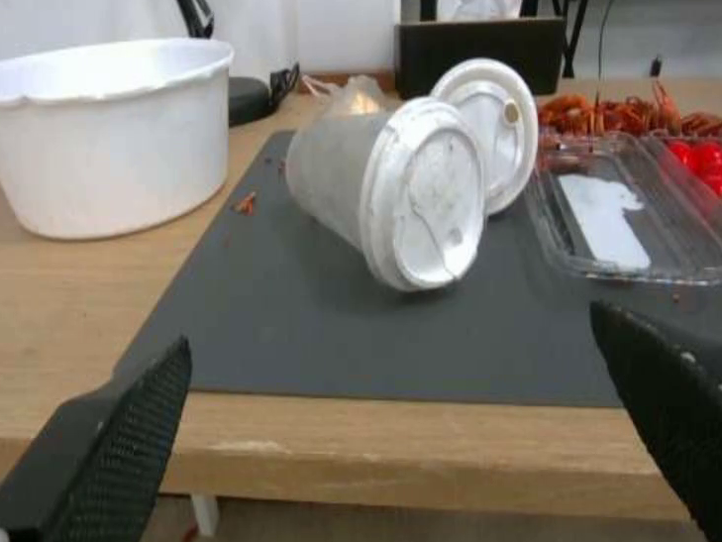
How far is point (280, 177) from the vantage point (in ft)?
1.57

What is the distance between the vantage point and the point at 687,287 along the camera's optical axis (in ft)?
0.96

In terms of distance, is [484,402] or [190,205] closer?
[484,402]

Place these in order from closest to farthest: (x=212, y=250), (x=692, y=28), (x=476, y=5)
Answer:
(x=212, y=250) → (x=476, y=5) → (x=692, y=28)

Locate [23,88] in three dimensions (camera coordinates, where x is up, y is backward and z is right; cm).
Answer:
(12.9, -44.4, -31.9)

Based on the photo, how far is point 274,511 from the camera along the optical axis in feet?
3.77

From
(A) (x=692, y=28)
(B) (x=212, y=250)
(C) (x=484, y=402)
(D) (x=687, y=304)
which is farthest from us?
(A) (x=692, y=28)

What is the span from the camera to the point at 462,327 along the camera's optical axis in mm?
281

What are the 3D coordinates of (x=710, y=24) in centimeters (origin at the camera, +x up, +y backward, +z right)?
(97.6, -261.2, 184.4)

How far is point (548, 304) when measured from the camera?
29.3 cm

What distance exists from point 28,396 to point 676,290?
14.81 inches

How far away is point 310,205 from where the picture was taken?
0.35 meters

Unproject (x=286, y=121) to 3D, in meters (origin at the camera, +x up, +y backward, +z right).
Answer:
(0.149, -0.645, -0.100)

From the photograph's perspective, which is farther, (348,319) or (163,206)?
(163,206)

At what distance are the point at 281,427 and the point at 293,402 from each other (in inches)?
0.57

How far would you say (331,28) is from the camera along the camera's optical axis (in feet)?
2.43

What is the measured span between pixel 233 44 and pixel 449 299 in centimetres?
62.6

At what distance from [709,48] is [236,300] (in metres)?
3.18

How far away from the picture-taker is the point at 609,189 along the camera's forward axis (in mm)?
381

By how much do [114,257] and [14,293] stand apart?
6.9cm

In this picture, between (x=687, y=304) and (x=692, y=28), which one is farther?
(x=692, y=28)

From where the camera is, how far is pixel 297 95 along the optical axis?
0.75m

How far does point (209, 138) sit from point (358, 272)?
181 mm
